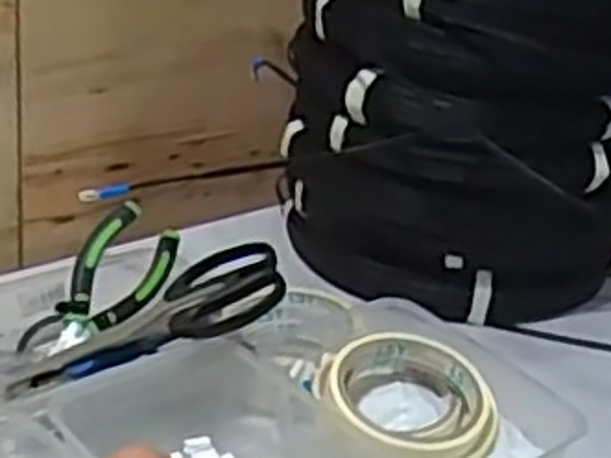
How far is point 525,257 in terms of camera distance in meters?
0.835

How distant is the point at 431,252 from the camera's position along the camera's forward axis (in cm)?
80.2

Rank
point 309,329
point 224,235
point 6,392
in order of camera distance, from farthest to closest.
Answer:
point 224,235
point 309,329
point 6,392

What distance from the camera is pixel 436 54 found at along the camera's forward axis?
0.728 meters

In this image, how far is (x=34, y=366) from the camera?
661 millimetres

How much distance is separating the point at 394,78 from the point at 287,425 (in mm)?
249

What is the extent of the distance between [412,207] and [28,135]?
0.358 meters

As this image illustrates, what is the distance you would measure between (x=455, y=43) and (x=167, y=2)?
14.13 inches

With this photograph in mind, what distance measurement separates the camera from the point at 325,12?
30.78 inches

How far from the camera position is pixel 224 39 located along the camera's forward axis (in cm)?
103.6

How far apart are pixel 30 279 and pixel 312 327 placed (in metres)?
0.183

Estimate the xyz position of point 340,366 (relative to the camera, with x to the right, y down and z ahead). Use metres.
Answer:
(0.020, 0.077, 0.610)

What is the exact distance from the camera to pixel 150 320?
2.138ft

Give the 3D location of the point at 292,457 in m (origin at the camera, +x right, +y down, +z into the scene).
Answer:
(-0.007, 0.137, 0.654)

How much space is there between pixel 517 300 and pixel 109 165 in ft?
1.325

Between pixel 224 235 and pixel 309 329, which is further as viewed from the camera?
pixel 224 235

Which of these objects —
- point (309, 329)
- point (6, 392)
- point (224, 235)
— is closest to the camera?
point (6, 392)

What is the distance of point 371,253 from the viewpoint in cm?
83.5

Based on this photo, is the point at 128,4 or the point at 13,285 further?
the point at 128,4

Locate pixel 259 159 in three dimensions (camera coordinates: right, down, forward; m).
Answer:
(-0.046, -0.070, 1.111)

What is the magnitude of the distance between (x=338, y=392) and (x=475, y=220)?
26.0cm

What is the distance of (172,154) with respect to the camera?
1056mm

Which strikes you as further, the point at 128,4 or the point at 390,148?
the point at 128,4
